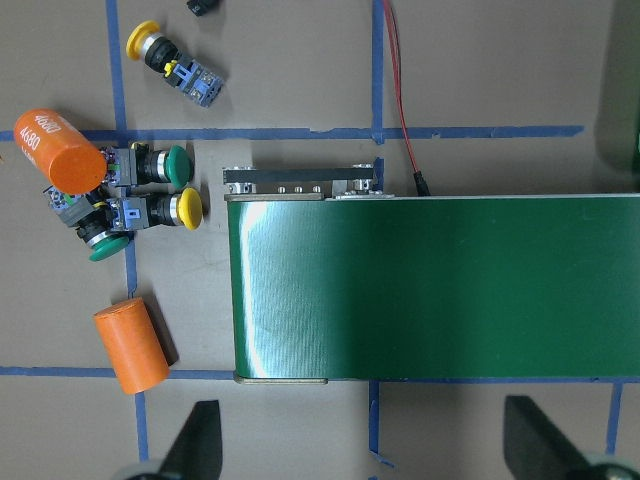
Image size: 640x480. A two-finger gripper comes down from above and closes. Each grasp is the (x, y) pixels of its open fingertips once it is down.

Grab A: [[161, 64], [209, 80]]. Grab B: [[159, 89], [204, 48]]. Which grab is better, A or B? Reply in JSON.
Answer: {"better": "B", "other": "too_narrow"}

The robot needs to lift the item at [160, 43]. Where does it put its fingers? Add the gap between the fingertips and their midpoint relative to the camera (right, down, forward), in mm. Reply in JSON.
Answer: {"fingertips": [[164, 92], [194, 44]], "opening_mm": 50, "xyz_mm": [-128, -155, 415]}

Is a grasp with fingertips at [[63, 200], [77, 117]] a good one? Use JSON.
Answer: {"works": true}

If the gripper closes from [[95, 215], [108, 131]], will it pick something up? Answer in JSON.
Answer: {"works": false, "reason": "slips"}

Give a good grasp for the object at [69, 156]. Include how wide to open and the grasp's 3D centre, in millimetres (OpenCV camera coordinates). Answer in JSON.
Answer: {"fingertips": [[37, 177], [74, 115]], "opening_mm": 63, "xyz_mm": [-227, -81, 394]}

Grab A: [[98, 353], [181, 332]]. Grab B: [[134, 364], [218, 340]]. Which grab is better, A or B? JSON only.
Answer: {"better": "A", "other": "finger_hits_object"}

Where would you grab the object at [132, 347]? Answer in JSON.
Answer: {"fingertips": [[100, 349], [178, 332]]}

